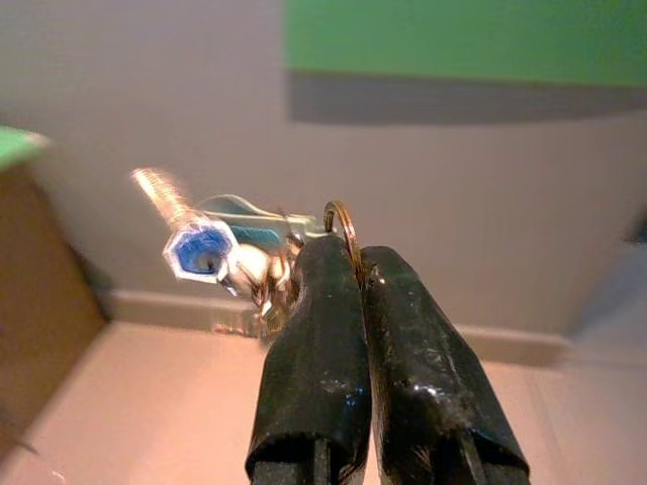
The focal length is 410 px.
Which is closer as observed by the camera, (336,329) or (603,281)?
(336,329)

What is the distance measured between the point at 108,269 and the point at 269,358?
0.954m

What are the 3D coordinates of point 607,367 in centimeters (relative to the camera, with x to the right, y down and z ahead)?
(64.0, 30.3, 90.7)

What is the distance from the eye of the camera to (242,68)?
589 mm

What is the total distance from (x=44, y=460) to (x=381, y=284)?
0.971 metres

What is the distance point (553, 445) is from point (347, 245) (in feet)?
3.049

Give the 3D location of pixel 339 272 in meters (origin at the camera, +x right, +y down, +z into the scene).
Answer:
(0.003, 0.007, 0.076)

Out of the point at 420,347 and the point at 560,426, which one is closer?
the point at 420,347

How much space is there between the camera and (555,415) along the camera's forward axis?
2.724ft

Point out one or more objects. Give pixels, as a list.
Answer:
- keys (218, 248)

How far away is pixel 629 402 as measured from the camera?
0.850 meters

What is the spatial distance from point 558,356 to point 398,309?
1024 millimetres

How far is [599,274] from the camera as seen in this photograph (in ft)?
2.609

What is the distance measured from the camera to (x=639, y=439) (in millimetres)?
805

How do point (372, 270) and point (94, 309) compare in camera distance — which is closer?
point (372, 270)

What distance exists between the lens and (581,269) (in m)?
0.791

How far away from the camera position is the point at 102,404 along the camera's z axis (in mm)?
819

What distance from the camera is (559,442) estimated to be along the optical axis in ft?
2.611
